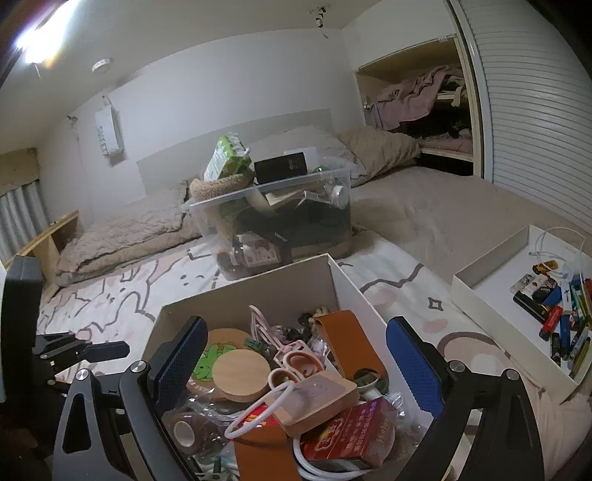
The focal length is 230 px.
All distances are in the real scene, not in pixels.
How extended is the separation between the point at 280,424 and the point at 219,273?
464 mm

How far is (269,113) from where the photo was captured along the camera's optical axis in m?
1.092

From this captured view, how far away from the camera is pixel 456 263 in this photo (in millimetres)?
373

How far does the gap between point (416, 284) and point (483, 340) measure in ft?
0.536

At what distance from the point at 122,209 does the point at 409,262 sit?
4.346 feet

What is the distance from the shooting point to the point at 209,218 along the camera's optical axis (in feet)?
1.551

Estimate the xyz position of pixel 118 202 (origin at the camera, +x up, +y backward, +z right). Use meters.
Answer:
(0.313, -1.037, -1.086)

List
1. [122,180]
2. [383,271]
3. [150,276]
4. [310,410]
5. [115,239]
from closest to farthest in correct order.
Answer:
[310,410]
[383,271]
[150,276]
[115,239]
[122,180]

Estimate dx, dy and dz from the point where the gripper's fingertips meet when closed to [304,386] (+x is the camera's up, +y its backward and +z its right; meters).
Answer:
(-0.087, -0.061, 0.005)

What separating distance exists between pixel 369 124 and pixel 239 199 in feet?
3.838

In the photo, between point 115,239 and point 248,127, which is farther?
point 248,127

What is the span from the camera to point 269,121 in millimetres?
1105

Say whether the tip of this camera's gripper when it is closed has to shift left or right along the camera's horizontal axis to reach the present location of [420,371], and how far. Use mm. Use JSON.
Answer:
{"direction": "right", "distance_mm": 47}

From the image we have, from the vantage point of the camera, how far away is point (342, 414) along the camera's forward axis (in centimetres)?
15.3

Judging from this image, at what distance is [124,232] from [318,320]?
3.130 feet

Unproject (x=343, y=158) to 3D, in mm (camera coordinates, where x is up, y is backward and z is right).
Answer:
(413, -903, 193)

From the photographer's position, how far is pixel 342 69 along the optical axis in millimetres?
1048

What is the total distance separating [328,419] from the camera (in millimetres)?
154

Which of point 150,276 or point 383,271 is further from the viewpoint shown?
point 150,276

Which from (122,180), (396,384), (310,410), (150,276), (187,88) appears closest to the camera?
(310,410)

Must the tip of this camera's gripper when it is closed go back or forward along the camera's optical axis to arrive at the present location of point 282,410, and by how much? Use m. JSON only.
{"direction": "forward", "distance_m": 0.034}

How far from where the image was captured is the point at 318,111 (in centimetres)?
115.1

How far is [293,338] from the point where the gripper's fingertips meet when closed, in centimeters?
19.4

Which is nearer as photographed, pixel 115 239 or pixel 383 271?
pixel 383 271

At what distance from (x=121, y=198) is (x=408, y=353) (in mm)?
1503

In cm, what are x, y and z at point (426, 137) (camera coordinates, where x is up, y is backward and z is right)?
(59.6, -91.5, 65.2)

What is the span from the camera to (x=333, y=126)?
1.212 meters
